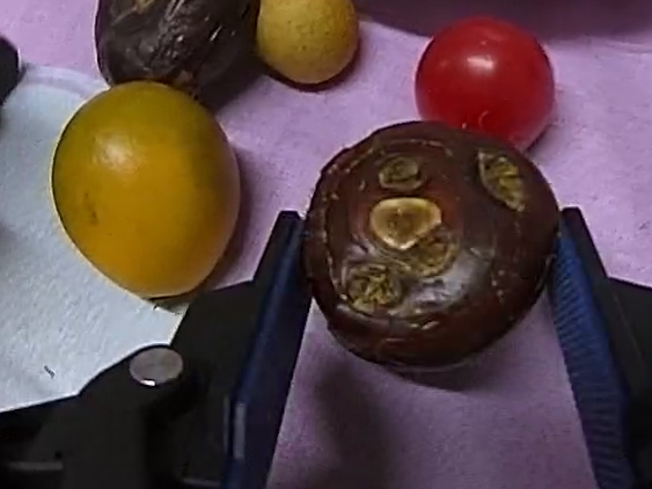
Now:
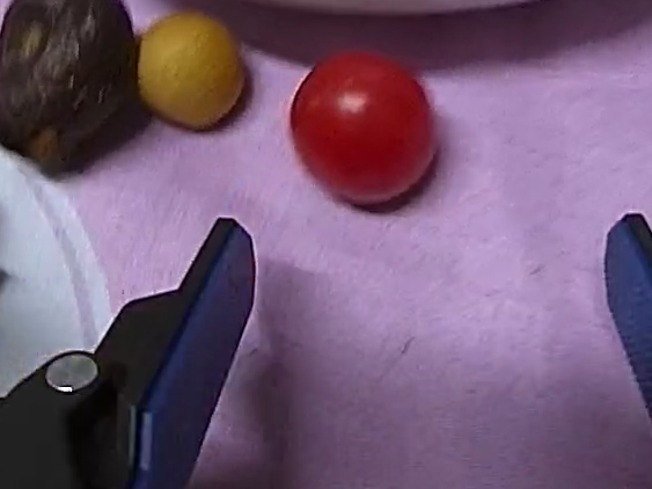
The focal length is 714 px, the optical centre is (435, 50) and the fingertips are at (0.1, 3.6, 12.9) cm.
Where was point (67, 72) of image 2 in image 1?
[202, 12]
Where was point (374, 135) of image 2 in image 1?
[502, 93]
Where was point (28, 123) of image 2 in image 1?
[165, 65]
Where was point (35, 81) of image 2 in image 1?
[168, 24]
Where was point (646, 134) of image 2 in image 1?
out of view
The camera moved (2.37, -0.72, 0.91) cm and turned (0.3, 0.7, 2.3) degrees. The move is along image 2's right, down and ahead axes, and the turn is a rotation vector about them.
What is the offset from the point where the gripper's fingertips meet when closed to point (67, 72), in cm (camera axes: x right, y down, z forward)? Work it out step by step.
Match in image 1: (202, 12)
Lens distortion: too large to triangulate
Depth ≈ 13.8 cm
Right of the camera ≈ -7.8 cm
Down from the camera ≈ 0.5 cm
From the fingertips = (right, down, depth) − fingertips = (-7.8, 0.5, 13.8) − (0.1, 3.6, 12.9) = (-7.9, -3.1, 0.9) cm
Would the fingertips close on that exact spot? no
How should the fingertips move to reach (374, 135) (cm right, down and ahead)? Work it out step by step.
Match in image 1: (502, 93)
Lens distortion: small
Corrected for the turn = (502, 93) rotated by (-0.3, -0.7, -2.3) degrees = (495, 94)
Parallax in x = 495 − 374 = 121 px
Pixels from centre = 495 − 435 = 60 px
Depth = (focal length × move right − pixels from centre × move ahead) ÷ parallax = (714 × 2.37 − 60 × 0.91) ÷ 121 = (1692.18 − 54.6) ÷ 121 = 1637.58 ÷ 121 = 13.5 cm
Right of the camera = (x − centre x) × depth ÷ focal length = (374 − 435) × 13.5 ÷ 714 = -1.2 cm
Down from the camera = (y − centre y) × depth ÷ focal length = (135 − 50) × 13.5 ÷ 714 = 1.6 cm
From the fingertips = (right, down, depth) − fingertips = (-1.2, 1.6, 13.5) − (0.1, 3.6, 12.9) = (-1.3, -2.0, 0.6) cm
Would the fingertips close on that exact spot? maybe
